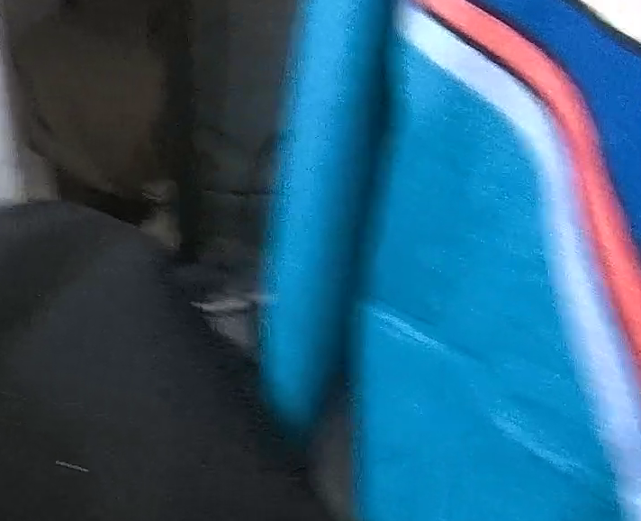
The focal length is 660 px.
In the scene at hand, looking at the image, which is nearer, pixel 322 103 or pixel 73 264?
pixel 322 103

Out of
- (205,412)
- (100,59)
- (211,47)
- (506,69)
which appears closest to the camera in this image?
(506,69)

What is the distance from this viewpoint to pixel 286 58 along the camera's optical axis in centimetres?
46.7

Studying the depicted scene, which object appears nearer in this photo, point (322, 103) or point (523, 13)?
point (523, 13)

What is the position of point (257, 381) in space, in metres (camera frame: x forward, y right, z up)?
(0.173, -0.016, -0.032)

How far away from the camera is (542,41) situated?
0.342 ft

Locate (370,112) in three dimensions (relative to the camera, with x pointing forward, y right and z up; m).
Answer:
(0.153, 0.013, 0.035)

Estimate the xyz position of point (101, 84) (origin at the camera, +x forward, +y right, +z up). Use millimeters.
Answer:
(554, -185, 161)

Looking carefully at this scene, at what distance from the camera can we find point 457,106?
0.413ft

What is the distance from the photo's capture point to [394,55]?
5.73 inches

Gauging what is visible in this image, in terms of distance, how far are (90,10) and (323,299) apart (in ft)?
1.827

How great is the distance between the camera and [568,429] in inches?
4.02

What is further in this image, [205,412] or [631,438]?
[205,412]

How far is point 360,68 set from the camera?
149 mm

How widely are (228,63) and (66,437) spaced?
374mm

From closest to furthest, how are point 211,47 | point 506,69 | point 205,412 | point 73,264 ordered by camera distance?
point 506,69, point 205,412, point 73,264, point 211,47

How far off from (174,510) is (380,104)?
10.2 cm

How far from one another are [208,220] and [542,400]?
0.398m

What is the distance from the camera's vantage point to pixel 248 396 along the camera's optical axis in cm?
16.6

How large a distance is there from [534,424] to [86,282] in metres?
0.144

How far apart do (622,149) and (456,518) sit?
7.8cm

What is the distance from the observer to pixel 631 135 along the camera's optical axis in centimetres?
9.0

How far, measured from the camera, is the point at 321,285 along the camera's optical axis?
0.168 m
